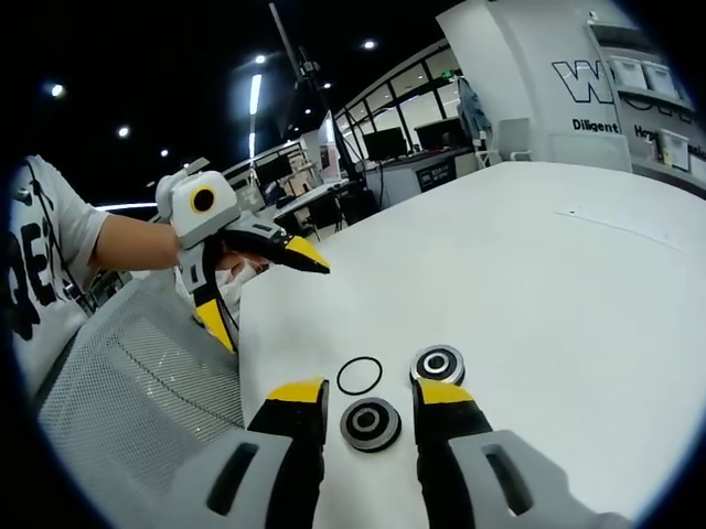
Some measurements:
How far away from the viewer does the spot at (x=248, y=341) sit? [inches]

12.1 in

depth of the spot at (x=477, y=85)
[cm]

159.4 cm

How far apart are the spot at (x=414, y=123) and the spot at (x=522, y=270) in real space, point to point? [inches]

169.4 in

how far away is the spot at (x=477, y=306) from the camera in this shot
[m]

0.220 m

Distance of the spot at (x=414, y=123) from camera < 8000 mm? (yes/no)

Yes

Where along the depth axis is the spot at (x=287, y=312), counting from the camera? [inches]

13.6 in

